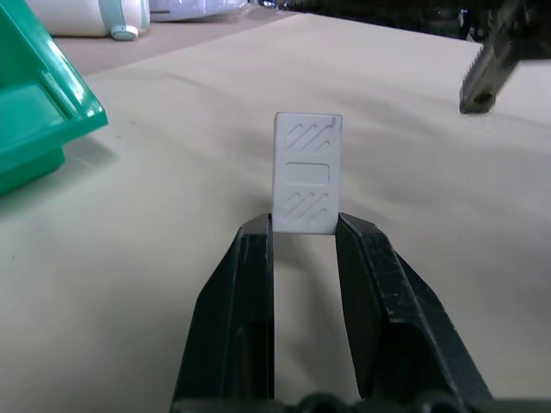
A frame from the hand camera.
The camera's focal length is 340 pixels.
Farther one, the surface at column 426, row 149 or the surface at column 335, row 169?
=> surface at column 426, row 149
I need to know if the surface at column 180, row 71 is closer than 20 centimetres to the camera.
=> no
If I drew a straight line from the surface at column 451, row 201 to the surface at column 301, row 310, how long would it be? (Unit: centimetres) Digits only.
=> 10.1
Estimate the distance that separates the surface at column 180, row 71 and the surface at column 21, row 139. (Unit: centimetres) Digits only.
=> 17.5
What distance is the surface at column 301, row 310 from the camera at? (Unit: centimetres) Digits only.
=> 10.8
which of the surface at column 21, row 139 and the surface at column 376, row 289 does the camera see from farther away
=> surface at column 21, row 139
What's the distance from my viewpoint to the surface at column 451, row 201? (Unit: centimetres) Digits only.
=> 16.3
